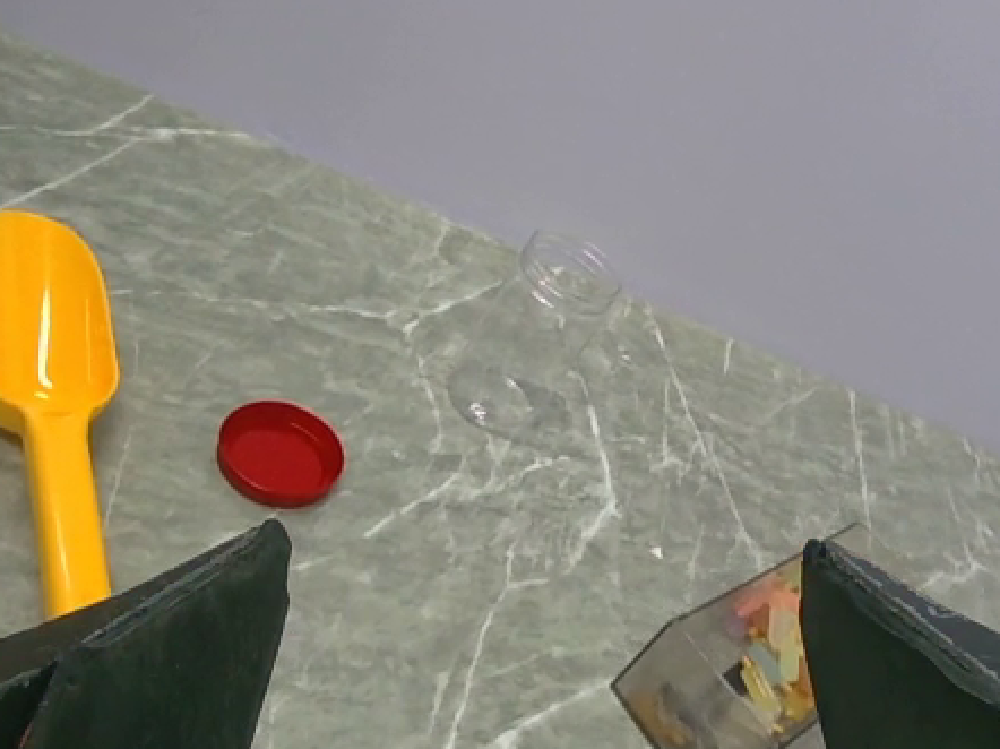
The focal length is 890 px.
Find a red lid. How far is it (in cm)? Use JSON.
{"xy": [281, 455], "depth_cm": 47.3}
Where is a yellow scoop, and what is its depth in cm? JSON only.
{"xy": [35, 302], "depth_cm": 39.5}
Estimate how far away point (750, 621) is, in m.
0.55
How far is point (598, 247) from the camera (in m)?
0.75
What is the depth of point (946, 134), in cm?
69.8
